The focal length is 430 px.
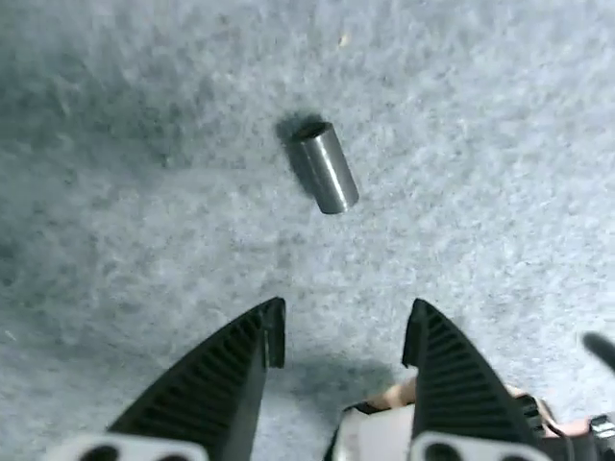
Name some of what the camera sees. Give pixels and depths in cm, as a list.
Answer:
- dark grey metal cylindrical sleeve (327,167): 16.7 cm

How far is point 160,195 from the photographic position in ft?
0.617

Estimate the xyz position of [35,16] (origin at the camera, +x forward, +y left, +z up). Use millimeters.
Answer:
(154, 101, 77)

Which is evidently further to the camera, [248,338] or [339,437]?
[339,437]

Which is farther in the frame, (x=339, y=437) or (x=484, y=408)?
(x=339, y=437)

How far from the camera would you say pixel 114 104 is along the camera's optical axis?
0.556 ft

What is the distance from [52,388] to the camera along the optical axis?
248 millimetres

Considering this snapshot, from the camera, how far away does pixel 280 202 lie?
191 mm

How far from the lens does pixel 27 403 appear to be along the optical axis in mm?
255

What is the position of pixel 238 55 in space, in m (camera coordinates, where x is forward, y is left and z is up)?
(0.161, 0.030, 0.065)

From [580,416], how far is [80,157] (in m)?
0.311

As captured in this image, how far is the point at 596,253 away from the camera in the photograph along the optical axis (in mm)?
207

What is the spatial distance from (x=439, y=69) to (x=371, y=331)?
13.4 centimetres

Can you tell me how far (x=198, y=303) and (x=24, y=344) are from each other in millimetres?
99

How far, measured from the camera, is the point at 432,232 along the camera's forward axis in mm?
200

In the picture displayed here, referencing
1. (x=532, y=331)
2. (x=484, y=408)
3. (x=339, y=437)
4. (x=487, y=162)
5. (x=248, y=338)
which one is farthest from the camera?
(x=339, y=437)

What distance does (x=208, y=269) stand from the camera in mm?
208

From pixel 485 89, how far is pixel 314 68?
0.218 feet
